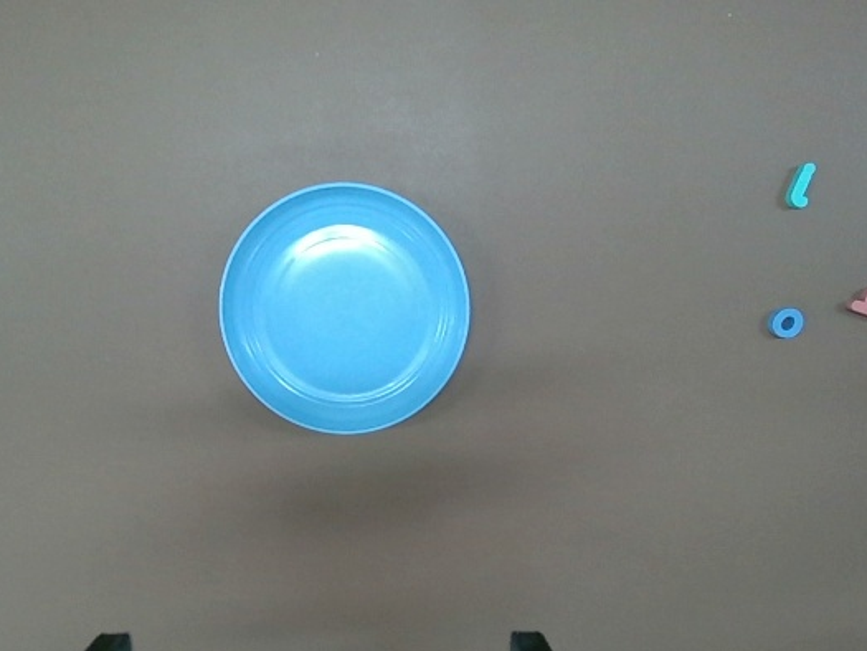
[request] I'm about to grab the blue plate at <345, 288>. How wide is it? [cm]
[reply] about 19.5 centimeters
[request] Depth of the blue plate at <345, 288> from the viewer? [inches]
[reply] about 20.3 inches
